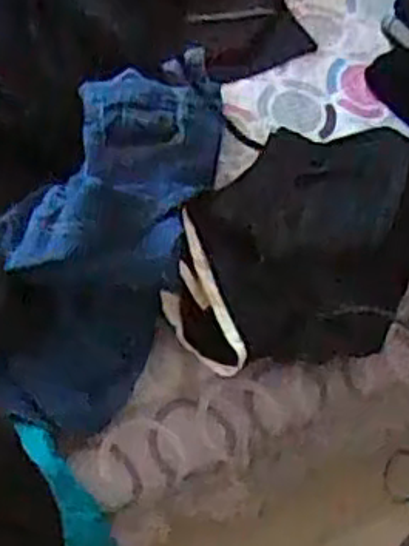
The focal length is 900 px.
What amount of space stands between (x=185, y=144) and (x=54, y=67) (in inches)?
7.61

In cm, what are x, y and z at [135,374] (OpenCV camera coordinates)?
(-7.5, 10.9, 96.6)

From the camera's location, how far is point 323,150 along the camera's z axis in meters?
1.070

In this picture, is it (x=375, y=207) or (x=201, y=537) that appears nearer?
(x=375, y=207)

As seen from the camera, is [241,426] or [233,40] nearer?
[241,426]

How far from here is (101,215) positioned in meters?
0.940

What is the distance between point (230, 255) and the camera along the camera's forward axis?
0.999 m

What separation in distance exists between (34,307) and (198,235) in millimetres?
193

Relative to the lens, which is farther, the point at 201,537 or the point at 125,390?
the point at 201,537

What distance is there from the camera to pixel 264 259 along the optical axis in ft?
3.303

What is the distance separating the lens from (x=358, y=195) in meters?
1.039

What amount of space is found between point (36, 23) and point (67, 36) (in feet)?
0.197

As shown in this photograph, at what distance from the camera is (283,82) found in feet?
3.852

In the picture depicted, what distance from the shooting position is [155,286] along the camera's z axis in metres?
0.950

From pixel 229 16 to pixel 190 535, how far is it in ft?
2.483

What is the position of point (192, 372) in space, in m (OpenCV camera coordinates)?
(-0.013, 0.108, 0.974)

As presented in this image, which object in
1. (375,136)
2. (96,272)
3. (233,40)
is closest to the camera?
(96,272)

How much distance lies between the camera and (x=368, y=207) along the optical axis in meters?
1.031

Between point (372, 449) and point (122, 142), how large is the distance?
19.50 inches

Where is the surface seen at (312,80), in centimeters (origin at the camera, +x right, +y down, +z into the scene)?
(13.8, -24.5, 117.7)

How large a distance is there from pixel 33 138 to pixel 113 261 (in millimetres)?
268

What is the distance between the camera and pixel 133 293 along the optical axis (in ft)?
3.116

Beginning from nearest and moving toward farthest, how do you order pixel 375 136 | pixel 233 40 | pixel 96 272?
pixel 96 272 → pixel 375 136 → pixel 233 40
